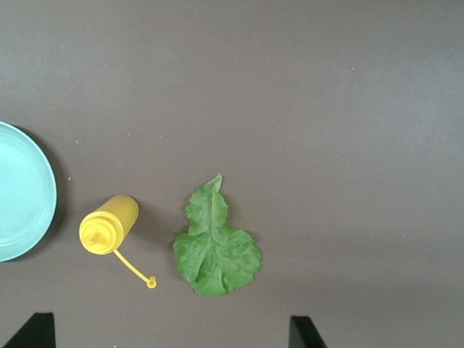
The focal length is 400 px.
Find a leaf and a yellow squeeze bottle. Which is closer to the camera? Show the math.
Leaf: pixel (218, 257), depth ≈ 56.0 cm
Yellow squeeze bottle: pixel (106, 226), depth ≈ 41.6 cm
Compare the depths: 41.6 < 56.0
Answer: yellow squeeze bottle
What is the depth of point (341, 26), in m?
0.54
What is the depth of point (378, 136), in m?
0.55
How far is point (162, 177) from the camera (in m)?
0.56
